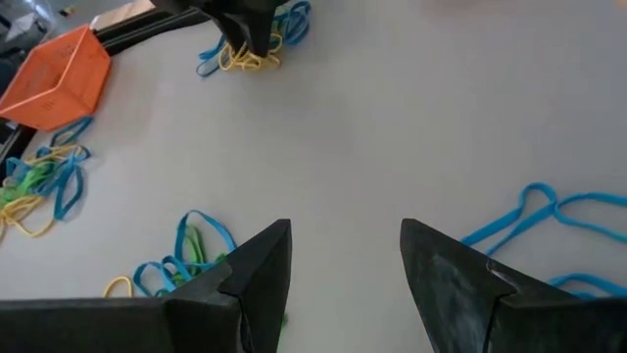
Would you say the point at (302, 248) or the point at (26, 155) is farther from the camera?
point at (26, 155)

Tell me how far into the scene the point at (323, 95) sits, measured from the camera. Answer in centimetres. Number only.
31.4

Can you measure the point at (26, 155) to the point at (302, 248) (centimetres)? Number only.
45.8

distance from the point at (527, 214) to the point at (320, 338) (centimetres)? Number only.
15.3

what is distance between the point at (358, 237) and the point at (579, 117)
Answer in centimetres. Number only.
17.7

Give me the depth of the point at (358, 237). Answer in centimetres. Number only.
22.9

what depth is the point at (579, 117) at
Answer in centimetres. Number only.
22.0

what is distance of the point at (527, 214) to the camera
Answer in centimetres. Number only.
19.9

